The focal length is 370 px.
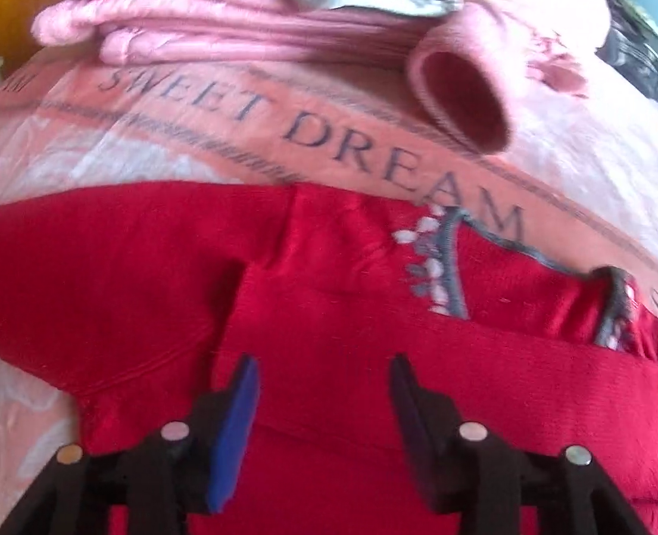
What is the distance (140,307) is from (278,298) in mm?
75

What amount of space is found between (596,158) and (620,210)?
86 millimetres

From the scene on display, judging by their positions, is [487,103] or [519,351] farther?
[487,103]

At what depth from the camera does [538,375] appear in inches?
7.38

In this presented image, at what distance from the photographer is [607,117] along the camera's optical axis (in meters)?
0.44

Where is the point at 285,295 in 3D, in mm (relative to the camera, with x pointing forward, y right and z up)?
(195, -23, -15)

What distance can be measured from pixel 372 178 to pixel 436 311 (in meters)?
0.11

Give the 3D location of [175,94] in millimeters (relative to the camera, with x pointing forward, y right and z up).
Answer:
(274, -133, 152)

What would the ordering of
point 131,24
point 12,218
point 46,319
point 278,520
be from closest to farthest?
point 278,520 → point 46,319 → point 12,218 → point 131,24

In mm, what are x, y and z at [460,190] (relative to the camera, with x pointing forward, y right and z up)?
(266, 101, 59)

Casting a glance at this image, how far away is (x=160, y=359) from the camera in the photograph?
0.16 meters

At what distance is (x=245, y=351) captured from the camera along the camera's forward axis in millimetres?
176

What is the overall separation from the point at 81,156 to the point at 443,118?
305 mm

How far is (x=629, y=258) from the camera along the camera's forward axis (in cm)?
27.2

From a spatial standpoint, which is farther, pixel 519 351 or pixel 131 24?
pixel 131 24

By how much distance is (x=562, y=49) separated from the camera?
1.633 ft

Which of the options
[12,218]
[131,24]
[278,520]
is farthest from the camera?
[131,24]

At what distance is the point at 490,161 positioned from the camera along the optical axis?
0.966ft

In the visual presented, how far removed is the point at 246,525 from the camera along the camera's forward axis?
132 mm

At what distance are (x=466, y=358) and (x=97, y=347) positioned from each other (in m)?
0.20

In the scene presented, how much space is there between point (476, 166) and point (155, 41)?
323 millimetres

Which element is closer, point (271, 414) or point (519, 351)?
point (271, 414)

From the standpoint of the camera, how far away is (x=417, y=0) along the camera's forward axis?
27.1cm
